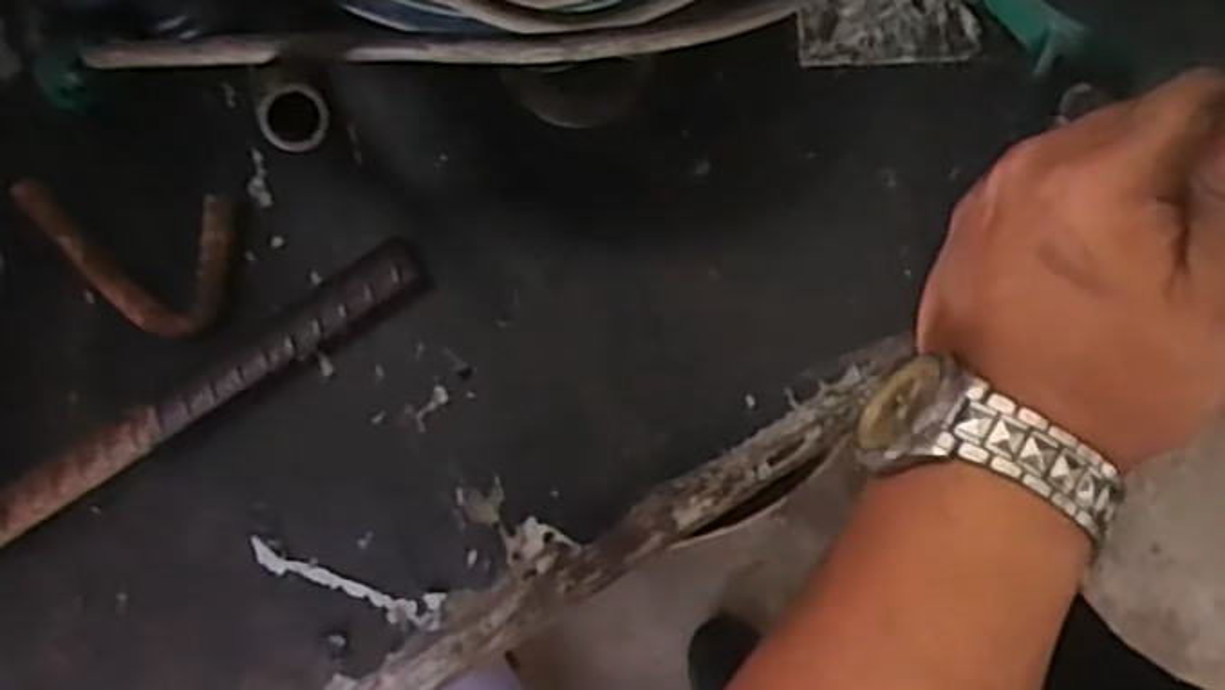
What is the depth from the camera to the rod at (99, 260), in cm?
37.7
